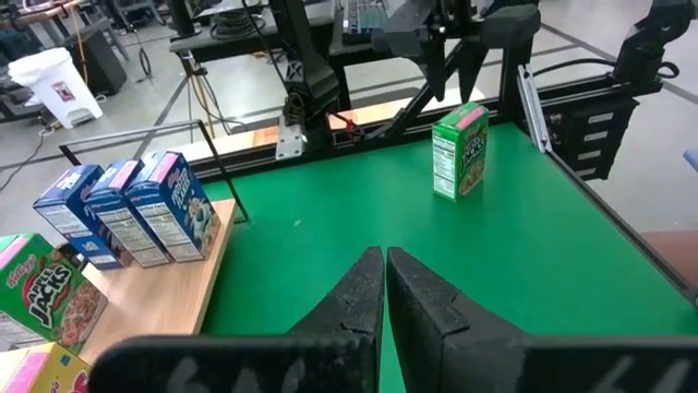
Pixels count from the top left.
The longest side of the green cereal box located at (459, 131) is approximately 128 mm.
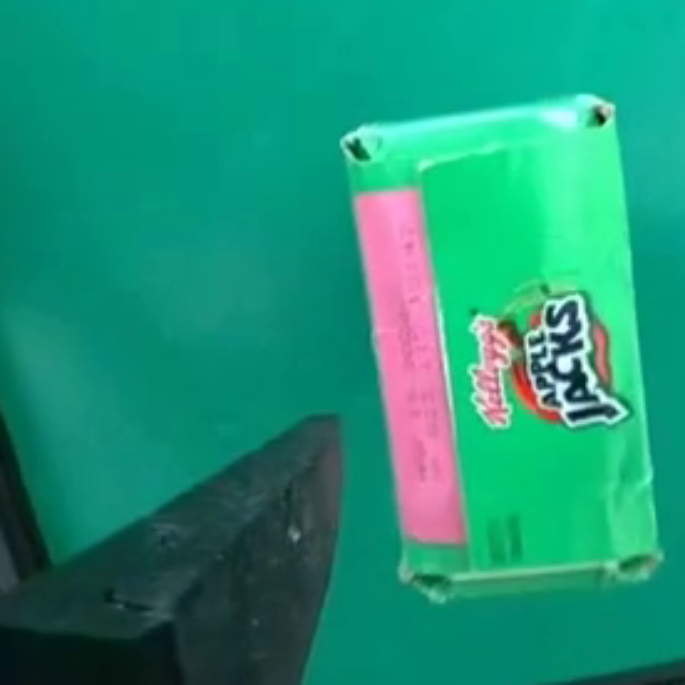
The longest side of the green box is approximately 78 mm.
